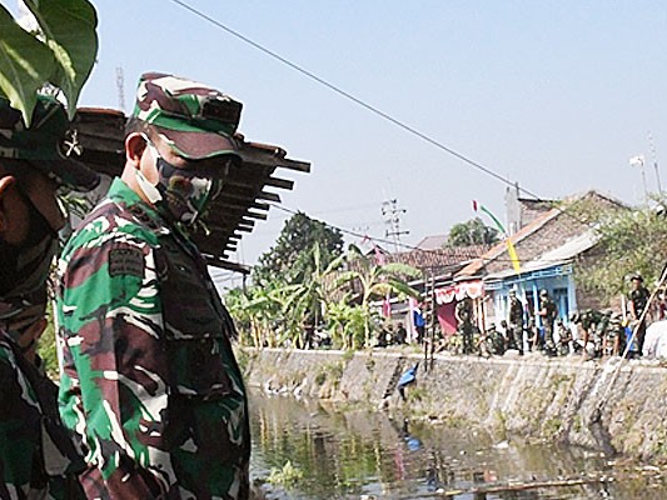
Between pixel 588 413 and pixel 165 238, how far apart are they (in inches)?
592

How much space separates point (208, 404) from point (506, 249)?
35.4m

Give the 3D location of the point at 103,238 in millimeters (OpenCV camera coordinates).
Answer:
(-449, -23, 2313)

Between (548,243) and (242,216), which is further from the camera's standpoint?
(548,243)

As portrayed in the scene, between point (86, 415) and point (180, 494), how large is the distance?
229 millimetres

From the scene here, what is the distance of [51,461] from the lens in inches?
57.3

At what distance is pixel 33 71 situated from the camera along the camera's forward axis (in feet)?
3.08

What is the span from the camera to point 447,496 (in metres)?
13.1

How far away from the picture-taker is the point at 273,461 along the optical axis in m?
16.5

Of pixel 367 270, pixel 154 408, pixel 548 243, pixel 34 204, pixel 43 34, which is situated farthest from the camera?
pixel 548 243

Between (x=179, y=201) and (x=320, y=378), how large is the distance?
26.5 meters

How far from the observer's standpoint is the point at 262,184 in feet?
23.7

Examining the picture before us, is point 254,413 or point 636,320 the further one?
point 254,413

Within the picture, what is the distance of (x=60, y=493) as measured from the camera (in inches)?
58.7

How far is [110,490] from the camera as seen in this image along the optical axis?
7.06ft

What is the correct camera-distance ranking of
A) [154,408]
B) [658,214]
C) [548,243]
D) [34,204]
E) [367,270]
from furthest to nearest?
1. [548,243]
2. [367,270]
3. [658,214]
4. [154,408]
5. [34,204]

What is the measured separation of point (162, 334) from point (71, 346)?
18 centimetres

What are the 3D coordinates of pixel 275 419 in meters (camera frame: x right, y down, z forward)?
(-1.13, 3.32, 23.34)

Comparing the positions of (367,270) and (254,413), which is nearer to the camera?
(254,413)

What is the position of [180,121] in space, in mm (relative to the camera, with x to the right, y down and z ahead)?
(-314, -264, 2443)

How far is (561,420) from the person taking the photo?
690 inches

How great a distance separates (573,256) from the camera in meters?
27.1

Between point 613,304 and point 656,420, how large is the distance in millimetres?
12389
